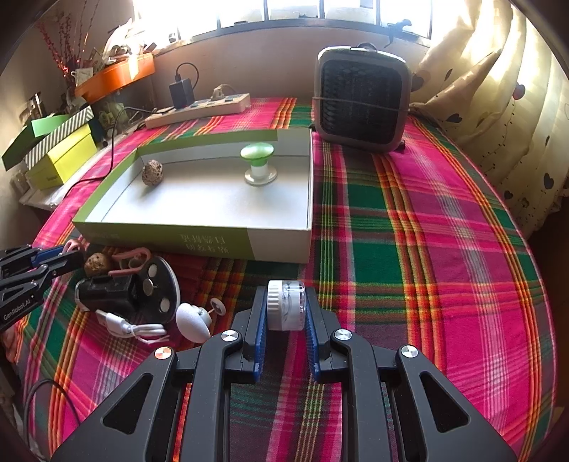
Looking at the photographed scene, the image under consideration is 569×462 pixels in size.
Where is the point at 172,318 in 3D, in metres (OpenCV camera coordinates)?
(-0.067, 0.049, 0.115)

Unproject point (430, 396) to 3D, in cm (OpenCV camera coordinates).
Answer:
(5.0, 5.3, 4.6)

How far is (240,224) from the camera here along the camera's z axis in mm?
177

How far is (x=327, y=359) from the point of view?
7.0 cm

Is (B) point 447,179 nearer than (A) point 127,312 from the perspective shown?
No

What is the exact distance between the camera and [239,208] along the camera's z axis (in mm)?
190

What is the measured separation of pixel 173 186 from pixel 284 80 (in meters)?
0.44

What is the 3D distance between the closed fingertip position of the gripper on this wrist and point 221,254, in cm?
5.4

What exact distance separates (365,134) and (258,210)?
16.3cm

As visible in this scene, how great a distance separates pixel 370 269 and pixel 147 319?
0.16 m

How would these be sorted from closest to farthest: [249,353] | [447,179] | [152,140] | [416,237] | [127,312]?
[249,353] → [127,312] → [416,237] → [447,179] → [152,140]

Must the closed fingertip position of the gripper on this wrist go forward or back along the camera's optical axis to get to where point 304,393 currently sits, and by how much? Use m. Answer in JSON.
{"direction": "back", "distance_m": 0.032}

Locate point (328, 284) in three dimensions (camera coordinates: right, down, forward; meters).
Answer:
(0.030, 0.030, 0.140)

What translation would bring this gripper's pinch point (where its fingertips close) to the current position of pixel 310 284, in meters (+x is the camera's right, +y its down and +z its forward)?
(0.017, -0.006, 0.011)

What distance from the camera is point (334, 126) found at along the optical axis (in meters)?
0.24

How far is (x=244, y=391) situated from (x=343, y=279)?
9.4 cm

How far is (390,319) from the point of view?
0.12 m

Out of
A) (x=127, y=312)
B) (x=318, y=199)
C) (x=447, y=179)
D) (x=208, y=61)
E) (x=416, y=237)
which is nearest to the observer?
(x=127, y=312)

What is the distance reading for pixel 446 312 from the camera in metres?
0.12

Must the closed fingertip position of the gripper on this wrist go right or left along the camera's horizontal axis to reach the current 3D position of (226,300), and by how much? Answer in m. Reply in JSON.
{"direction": "left", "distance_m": 0.038}

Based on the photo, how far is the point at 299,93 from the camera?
0.48 meters

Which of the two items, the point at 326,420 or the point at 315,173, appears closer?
the point at 326,420

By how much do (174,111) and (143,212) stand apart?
1.089 ft

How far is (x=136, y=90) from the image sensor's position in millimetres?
426

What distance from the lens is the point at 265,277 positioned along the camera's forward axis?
0.15 meters

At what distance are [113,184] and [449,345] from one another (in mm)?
367

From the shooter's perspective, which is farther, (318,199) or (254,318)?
(318,199)
